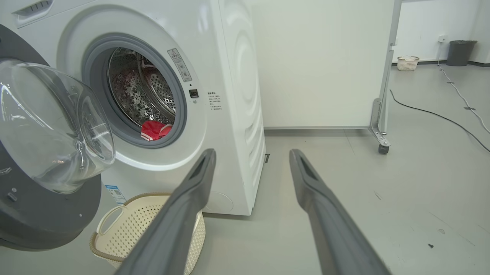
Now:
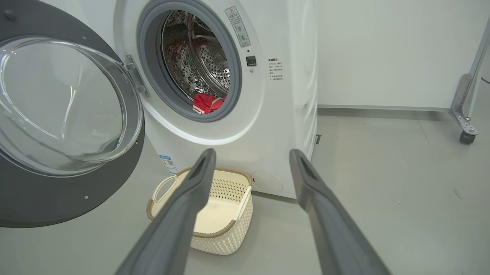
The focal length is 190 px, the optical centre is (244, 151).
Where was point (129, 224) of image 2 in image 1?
[71, 264]
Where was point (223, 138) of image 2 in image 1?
[172, 163]
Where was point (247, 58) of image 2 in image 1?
[190, 91]
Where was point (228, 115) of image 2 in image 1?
[176, 141]
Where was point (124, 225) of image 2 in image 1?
[65, 265]
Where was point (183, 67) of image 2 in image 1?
[133, 95]
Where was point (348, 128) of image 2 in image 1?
[292, 147]
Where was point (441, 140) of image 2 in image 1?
[365, 152]
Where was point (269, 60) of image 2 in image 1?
[208, 93]
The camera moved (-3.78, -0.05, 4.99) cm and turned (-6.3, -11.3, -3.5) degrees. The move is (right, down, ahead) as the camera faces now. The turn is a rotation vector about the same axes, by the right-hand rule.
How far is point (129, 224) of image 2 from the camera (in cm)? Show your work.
Same point in image 1: (71, 264)
Lens distortion: too large to triangulate
Estimated depth ≈ 70.0 cm
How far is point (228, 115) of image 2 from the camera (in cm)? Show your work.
Same point in image 1: (176, 141)
Lens distortion: small
Without the rotation = (176, 141) rotated by (6.3, 11.3, 3.5) degrees = (217, 118)
Disparity in x = 217 − 228 = -11 px
Pixels from centre = 217 − 244 = -27 px
Depth = (focal length × move right − pixels from centre × move ahead) ÷ disparity = (190 × (-3.78) − (-27) × 4.99) ÷ (-11) = (-718.2 − (-134.73)) ÷ (-11) = -583.47 ÷ (-11) = 53.0 cm
